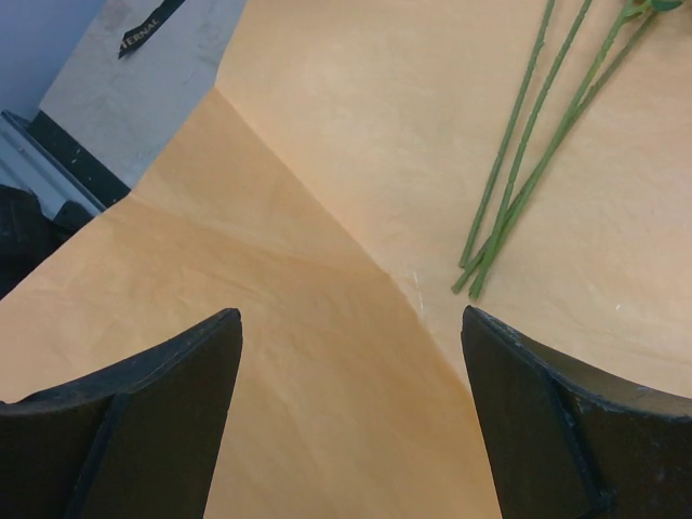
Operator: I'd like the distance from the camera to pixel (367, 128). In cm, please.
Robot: 37.3
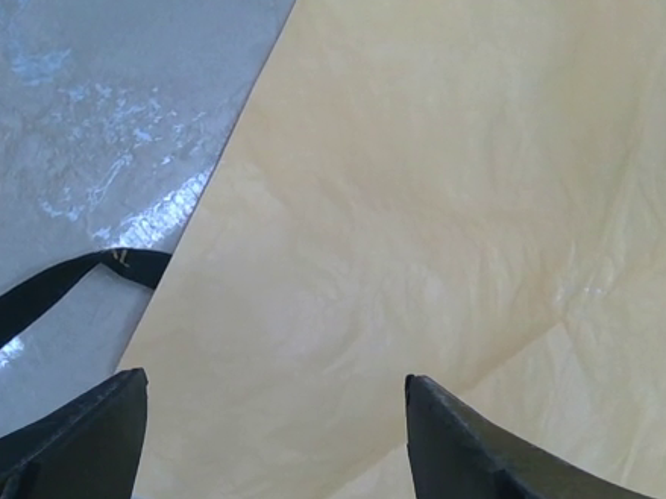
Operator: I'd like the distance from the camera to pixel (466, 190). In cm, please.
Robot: 40.2
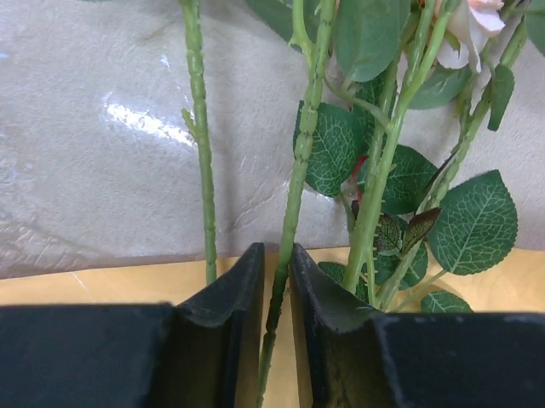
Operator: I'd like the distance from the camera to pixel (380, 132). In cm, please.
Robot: 12.5
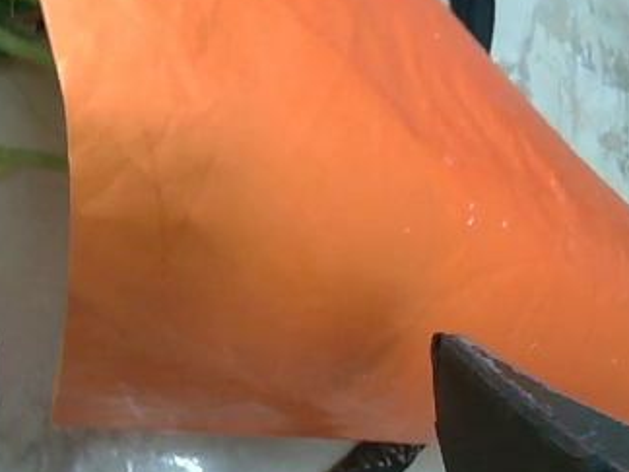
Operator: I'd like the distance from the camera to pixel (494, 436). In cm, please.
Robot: 11.9
